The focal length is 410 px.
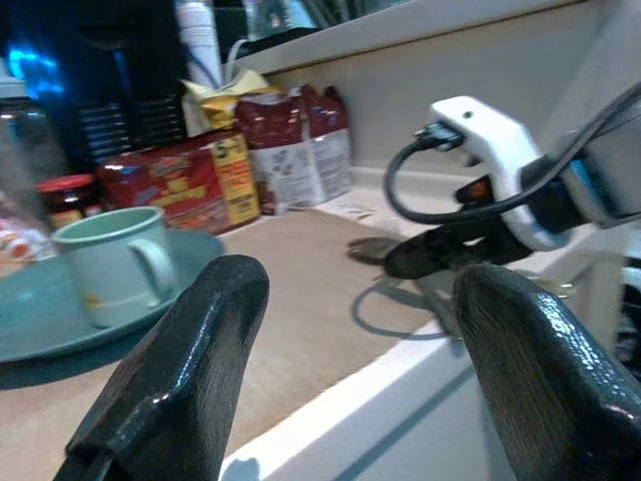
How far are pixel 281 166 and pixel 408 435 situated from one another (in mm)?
389

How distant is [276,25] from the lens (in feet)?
2.47

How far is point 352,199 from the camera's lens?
1.991 feet

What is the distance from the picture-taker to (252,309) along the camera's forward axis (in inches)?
3.56

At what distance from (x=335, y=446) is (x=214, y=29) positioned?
730 mm

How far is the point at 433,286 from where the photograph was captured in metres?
0.33

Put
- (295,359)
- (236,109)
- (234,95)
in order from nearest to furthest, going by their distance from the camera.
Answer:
(295,359)
(236,109)
(234,95)

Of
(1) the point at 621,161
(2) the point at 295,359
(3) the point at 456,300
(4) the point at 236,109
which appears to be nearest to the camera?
(3) the point at 456,300

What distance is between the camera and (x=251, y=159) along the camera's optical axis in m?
0.57

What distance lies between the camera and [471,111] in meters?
0.26

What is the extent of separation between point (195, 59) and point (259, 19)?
0.557 ft

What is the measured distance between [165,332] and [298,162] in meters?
0.53

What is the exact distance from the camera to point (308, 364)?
26.3 centimetres

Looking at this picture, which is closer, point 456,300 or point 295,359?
point 456,300

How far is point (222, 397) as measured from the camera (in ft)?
0.24

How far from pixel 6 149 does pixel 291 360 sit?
0.47m

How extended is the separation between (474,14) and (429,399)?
14.46 inches

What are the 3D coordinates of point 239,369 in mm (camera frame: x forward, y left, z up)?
(86, 18, -27)

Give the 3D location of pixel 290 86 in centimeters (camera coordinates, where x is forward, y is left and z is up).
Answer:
(71.6, 5.6, 27.4)

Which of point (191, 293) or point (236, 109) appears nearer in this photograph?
point (191, 293)

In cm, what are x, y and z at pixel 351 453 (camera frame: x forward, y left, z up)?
(22.9, -1.6, -12.0)

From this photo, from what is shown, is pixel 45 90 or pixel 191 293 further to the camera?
pixel 45 90

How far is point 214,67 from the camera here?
726 mm
